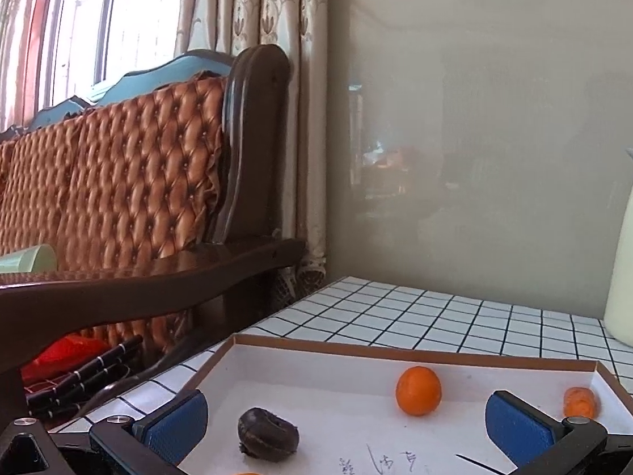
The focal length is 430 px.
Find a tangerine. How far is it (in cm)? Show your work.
Position in the image: (418, 389)
Edges: (418, 365), (418, 416)
Apparent size = 416 - 365 = 51 px
True size: about 4.1 cm
Depth = focal length * true size / apparent size = 430 * 4.1 / 51 = 34.6 cm
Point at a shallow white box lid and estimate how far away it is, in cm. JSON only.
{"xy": [519, 361], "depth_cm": 34.0}
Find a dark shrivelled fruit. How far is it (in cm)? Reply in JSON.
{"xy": [268, 434], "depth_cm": 26.3}
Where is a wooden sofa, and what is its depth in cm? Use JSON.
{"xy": [121, 218], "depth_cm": 68.3}
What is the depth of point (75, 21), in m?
1.32
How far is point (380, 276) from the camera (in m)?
0.75
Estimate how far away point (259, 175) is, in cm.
66.0
